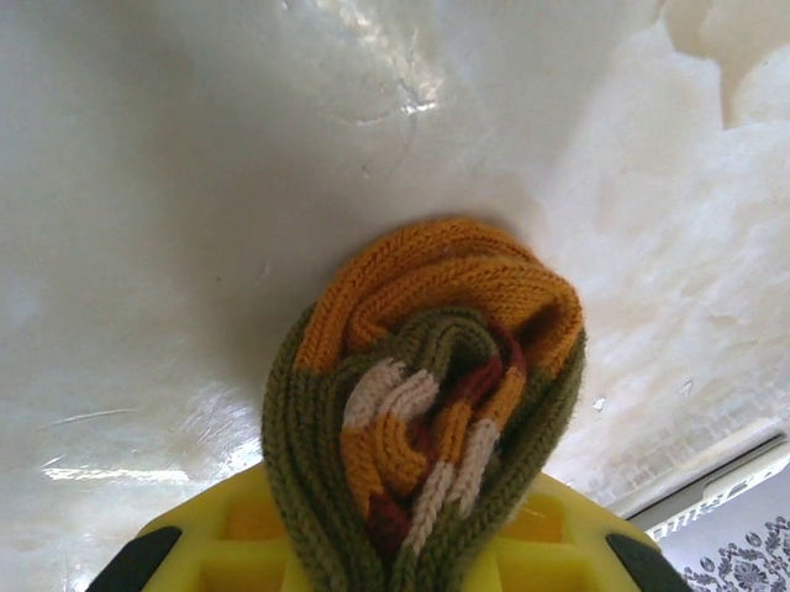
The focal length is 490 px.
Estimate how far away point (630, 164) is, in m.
0.09
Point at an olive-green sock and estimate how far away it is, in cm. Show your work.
Pixel: (432, 371)
Edges: (287, 338), (529, 486)
Span in pixels = √((529 - 287)² + (486 - 338)²) = 284 px
Real span ≈ 4.1 cm
Distance = focal length × real span / span in pixels = 490 × 4.1 / 284 = 7.1 cm
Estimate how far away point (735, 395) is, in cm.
23.0
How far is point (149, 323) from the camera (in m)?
0.07
